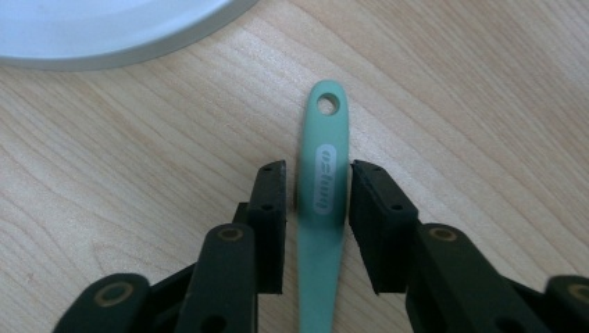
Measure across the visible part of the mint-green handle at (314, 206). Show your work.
Real size ~ 1.4 cm
Edge pixels: (299, 205), (344, 208)
Size in pixels = sqrt((344 - 299)**2 + (208 - 205)**2) = 45 px
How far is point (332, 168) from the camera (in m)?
0.10
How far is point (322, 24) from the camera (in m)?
0.11
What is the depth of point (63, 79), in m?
0.11
